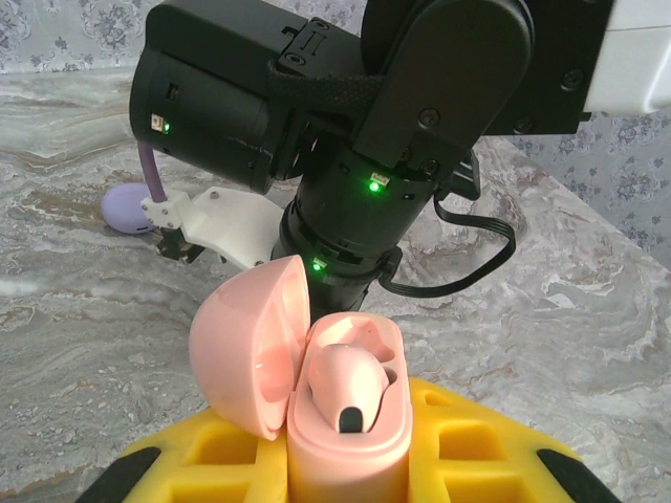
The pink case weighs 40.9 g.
Input: does the pink charging case at (351, 445) sit further than 9 cm away from the lens
Yes or no?
Output: No.
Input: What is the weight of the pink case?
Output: 40.9 g
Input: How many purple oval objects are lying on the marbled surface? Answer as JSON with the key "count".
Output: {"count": 1}
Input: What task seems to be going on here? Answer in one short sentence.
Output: A gripper is holding an open earbud case with an earbud in it near another robot arm.
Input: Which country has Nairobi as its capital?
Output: Kenya
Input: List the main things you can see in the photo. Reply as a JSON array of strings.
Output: ["pink earbud case", "pink earbud", "yellow gripper fingers", "black robot arm", "purple oval object", "marbled surface", "patterned wallpaper"]
Input: Which is further off, the spot at pixel (219, 301) or the spot at pixel (453, 28)?
Output: The spot at pixel (453, 28) is the more distant one.
